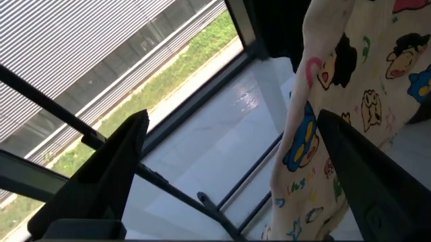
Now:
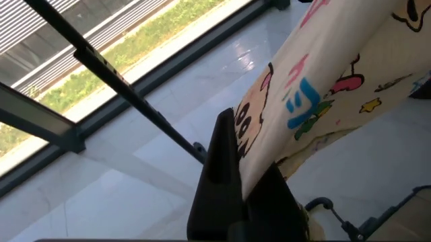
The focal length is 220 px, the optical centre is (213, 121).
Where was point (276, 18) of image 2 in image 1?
[260, 67]
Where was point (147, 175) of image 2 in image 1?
[155, 231]
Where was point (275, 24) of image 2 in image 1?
[258, 74]
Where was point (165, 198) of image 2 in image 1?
out of view
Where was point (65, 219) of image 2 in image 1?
out of view
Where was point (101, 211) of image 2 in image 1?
out of view
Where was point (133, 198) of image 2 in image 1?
out of view
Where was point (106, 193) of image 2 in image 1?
out of view
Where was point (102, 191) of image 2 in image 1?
out of view
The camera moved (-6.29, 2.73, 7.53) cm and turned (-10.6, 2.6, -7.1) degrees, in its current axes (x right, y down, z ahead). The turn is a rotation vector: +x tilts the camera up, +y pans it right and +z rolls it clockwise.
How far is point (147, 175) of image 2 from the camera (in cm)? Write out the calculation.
Same point in image 1: (155, 231)
Lens distortion: small
With the camera's turn undone = (155, 231) rotated by (10.6, -2.6, 7.1) degrees = (138, 177)
Parallax in x = 138 - 147 = -9 px, too small to triangulate
Estimated depth ≈ 87.3 cm
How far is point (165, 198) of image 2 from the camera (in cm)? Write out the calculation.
Same point in image 1: out of view, so can't triangulate
Estimated depth ≈ 81.2 cm
